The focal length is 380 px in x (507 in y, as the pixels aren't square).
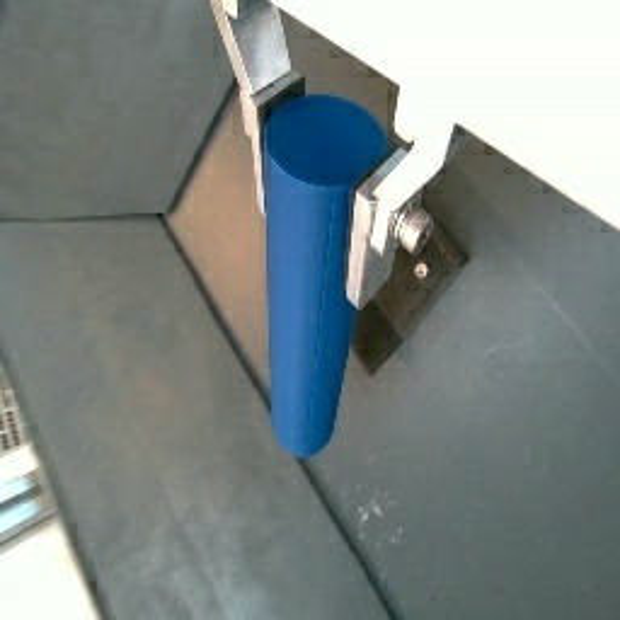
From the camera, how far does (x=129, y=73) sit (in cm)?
39.5

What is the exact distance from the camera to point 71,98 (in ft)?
1.319

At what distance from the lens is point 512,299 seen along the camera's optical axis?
30.0 cm

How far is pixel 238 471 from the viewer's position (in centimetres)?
38.6

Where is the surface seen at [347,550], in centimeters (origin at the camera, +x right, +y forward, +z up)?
(4.4, 37.4, -18.0)

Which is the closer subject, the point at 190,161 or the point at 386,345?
the point at 386,345

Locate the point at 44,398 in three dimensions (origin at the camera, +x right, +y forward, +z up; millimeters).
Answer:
(-269, 390, -69)

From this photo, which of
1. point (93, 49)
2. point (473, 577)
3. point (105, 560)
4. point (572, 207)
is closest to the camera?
point (572, 207)

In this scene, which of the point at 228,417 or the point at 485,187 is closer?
the point at 485,187

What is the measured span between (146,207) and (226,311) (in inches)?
5.61

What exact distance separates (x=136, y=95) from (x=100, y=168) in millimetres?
82

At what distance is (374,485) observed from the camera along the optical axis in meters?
0.367

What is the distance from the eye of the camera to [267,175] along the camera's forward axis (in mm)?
132

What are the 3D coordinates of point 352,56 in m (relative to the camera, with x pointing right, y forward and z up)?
(0.046, 0.350, 0.177)

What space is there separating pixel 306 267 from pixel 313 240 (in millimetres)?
11

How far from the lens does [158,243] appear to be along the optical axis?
1.523ft

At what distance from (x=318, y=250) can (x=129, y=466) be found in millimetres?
331

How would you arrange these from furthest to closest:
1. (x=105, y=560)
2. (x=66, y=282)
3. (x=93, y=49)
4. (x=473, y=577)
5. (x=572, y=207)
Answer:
1. (x=66, y=282)
2. (x=93, y=49)
3. (x=105, y=560)
4. (x=473, y=577)
5. (x=572, y=207)

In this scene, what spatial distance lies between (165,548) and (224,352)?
0.157 meters

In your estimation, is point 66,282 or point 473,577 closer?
point 473,577

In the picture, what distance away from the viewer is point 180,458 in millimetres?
384

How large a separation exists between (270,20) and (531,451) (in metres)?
0.306

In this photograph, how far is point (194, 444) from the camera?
0.390 meters
